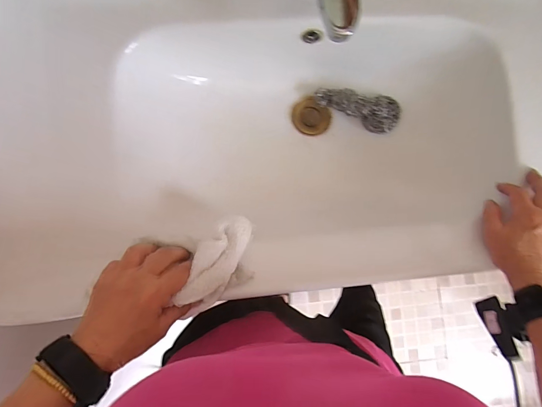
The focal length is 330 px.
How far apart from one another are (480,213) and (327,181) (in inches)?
8.85

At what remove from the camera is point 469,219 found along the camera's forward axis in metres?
0.415

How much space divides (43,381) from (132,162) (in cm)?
25.6

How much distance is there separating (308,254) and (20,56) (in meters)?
0.419

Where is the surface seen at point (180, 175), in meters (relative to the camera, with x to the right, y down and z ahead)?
(-0.125, -0.039, 0.476)

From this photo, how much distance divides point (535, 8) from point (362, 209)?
372 millimetres

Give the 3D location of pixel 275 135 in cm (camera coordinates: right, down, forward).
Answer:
(0.9, -11.3, 54.4)

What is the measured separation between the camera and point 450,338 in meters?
1.143

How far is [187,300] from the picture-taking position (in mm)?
349

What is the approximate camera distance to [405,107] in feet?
1.671

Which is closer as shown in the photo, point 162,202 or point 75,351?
point 75,351

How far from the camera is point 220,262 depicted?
0.372m

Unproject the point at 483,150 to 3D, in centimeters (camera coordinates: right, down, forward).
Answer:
(30.7, -7.6, 44.1)

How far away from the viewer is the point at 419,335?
116.0cm

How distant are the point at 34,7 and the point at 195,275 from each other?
0.367 metres

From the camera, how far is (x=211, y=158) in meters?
0.504

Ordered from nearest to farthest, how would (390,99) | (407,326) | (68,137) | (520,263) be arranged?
1. (520,263)
2. (68,137)
3. (390,99)
4. (407,326)

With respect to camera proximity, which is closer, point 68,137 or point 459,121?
point 68,137

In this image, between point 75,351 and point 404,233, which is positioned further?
point 404,233

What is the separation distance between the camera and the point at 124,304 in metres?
0.318

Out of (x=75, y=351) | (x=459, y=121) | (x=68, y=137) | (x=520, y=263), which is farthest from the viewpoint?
(x=459, y=121)

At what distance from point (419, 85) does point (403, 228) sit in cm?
23.3

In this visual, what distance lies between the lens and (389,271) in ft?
1.390
